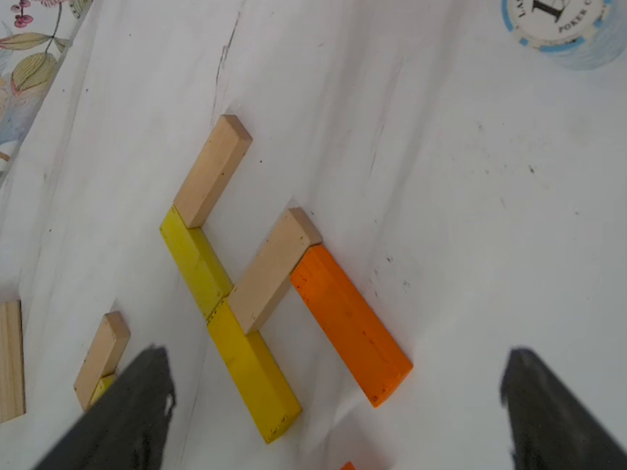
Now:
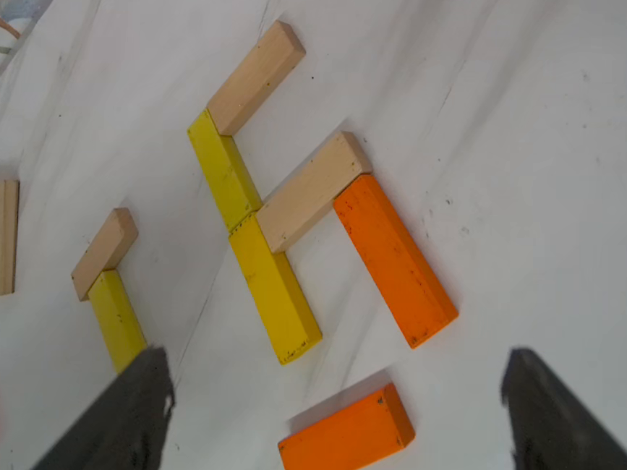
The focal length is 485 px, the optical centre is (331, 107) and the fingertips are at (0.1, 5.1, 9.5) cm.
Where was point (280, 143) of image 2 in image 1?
[242, 227]
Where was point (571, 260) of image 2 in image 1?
[497, 298]
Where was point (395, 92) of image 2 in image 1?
[330, 164]
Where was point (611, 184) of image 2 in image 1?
[516, 221]
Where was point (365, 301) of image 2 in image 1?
[332, 369]
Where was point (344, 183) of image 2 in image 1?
[297, 257]
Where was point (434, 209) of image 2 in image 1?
[378, 268]
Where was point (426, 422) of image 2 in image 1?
out of view
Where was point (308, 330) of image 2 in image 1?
[286, 405]
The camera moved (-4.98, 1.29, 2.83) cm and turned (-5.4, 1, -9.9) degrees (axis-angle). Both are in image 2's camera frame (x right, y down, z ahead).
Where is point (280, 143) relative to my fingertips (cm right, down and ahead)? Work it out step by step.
Match in image 1: (242, 227)
Lens distortion: small
Without the rotation = (242, 227) rotated by (5.4, -1, 9.9) degrees = (220, 163)
Shift in x = 220 - 280 = -60 px
Pixels from centre = 220 - 331 = -111 px
Depth = (focal length * move right - pixels from centre * move ahead) / shift = (485 * (-4.98) - (-111) * 2.83) / (-60) = (-2415.3 - (-314.13)) / (-60) = -2101.17 / (-60) = 35.0 cm
Right of the camera ≈ -3.7 cm
Down from the camera ≈ 2.4 cm
From the fingertips = (right, down, depth) - fingertips = (-3.7, 2.4, 35.0) - (0.1, 5.1, 9.5) = (-3.8, -2.7, 25.5) cm
Between the fingers? no
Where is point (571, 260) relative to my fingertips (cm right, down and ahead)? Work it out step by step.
Match in image 1: (497, 298)
Lens distortion: small
Without the rotation = (497, 298) rotated by (5.4, -1, 9.9) degrees = (452, 270)
Shift in x = 452 - 571 = -119 px
Pixels from centre = 452 - 331 = 121 px
Depth = (focal length * move right - pixels from centre * move ahead) / shift = (485 * (-4.98) - 121 * 2.83) / (-119) = (-2415.3 - 342.43) / (-119) = -2757.73 / (-119) = 23.2 cm
Right of the camera ≈ 11.5 cm
Down from the camera ≈ 6.8 cm
From the fingertips = (right, down, depth) - fingertips = (11.5, 6.8, 23.2) - (0.1, 5.1, 9.5) = (11.4, 1.7, 13.7) cm
Between the fingers? no
